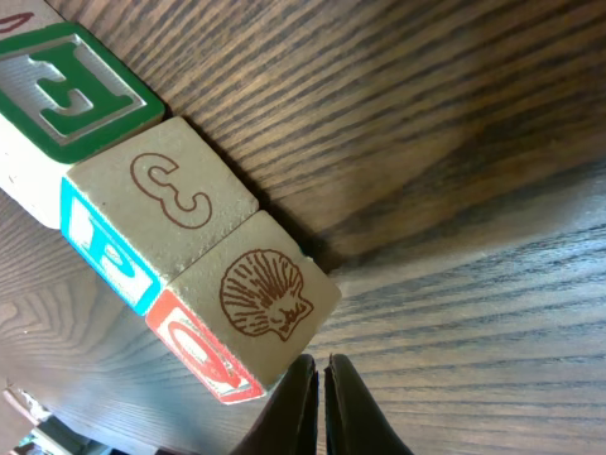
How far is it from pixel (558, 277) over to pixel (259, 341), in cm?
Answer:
6.2 centimetres
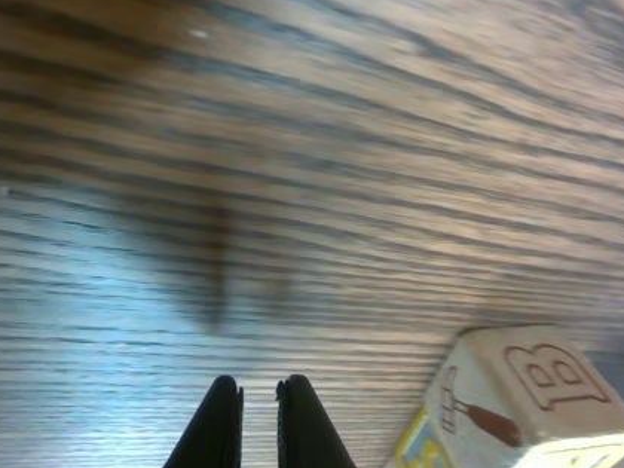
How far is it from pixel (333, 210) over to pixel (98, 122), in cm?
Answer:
4.3 centimetres
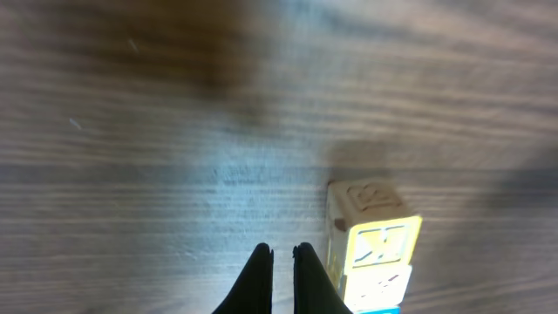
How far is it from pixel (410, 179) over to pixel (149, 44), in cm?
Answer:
13.0 centimetres
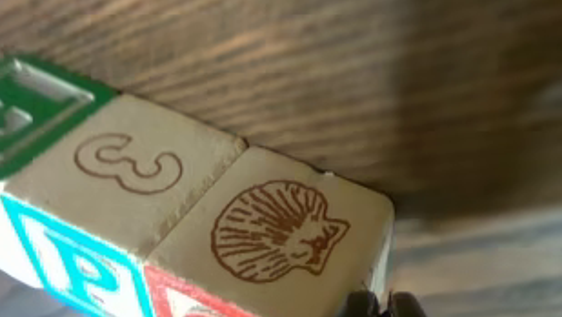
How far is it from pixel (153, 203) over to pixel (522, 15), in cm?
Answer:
6.7 centimetres
